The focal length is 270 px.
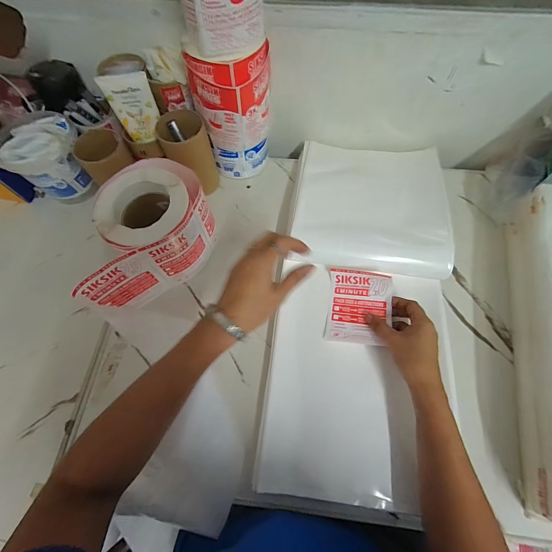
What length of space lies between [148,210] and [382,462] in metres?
0.493

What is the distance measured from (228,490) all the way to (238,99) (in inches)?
20.72

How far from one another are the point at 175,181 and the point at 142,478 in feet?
1.259

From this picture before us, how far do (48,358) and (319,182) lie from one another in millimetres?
531

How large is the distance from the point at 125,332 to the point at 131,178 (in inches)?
9.68

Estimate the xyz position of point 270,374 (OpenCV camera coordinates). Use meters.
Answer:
(-0.008, 0.141, 0.393)

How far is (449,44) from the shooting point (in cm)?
41.2

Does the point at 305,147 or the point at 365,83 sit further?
the point at 305,147

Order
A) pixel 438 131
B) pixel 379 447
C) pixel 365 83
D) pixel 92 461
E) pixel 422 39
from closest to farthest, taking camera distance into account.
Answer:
pixel 92 461 → pixel 379 447 → pixel 422 39 → pixel 365 83 → pixel 438 131

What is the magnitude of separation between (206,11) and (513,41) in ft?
1.446

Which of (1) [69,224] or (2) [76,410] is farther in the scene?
(1) [69,224]

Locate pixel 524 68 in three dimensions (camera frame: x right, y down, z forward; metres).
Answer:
(0.390, -0.327, 0.428)

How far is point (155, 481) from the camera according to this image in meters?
0.330

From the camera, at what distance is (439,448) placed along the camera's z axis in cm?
30.6

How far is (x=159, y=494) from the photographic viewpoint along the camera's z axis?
0.335 m

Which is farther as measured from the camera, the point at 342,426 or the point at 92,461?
the point at 342,426

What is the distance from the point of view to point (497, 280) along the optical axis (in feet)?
1.527

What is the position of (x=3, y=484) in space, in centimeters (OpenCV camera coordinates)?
(-37.0, 28.3, 37.4)

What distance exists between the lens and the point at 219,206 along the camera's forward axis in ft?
1.758

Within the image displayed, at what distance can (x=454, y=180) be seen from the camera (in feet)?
1.806

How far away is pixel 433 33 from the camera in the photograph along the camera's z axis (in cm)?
40.3

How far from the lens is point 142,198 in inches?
16.38

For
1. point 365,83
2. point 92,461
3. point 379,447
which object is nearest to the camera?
point 92,461
